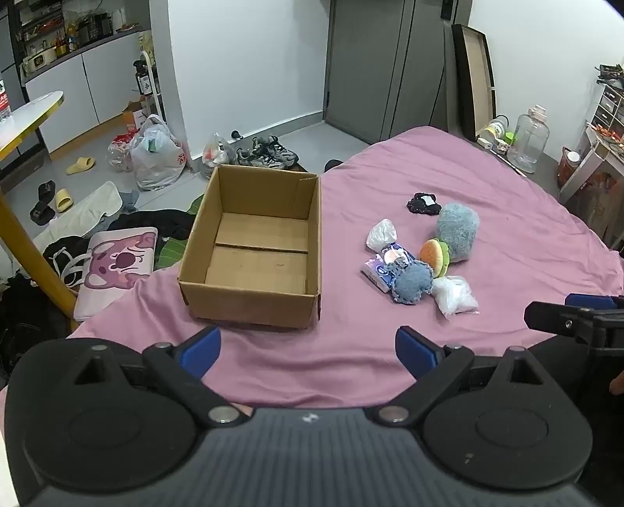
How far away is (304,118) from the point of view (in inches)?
63.56

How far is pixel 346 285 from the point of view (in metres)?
0.410

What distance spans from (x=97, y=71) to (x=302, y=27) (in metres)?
1.523

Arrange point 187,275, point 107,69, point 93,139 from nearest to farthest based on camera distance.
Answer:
1. point 187,275
2. point 107,69
3. point 93,139

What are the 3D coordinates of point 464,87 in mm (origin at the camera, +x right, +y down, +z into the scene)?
(498, -561, 712)

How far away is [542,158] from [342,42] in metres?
1.189

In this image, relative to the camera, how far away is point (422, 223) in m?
0.484

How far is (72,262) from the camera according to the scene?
795 millimetres

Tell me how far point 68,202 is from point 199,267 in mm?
1430

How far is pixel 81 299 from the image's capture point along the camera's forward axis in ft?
2.364

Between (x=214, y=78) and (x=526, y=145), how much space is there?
1270 mm

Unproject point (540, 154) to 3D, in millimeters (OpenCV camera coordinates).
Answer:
(735, -342, 660)

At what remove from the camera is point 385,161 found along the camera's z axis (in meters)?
0.598

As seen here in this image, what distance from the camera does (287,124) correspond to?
61.27 inches

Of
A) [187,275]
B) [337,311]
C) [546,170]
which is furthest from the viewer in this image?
[546,170]

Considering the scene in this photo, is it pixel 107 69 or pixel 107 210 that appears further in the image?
pixel 107 69

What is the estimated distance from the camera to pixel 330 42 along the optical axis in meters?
1.320

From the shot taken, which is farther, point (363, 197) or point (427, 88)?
point (427, 88)

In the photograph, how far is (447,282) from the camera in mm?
375

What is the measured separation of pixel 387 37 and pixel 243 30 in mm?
691

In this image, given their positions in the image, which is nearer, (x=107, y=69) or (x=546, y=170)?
(x=546, y=170)

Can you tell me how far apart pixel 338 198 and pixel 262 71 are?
44.52 inches

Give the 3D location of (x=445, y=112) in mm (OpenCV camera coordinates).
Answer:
(431, -473, 759)
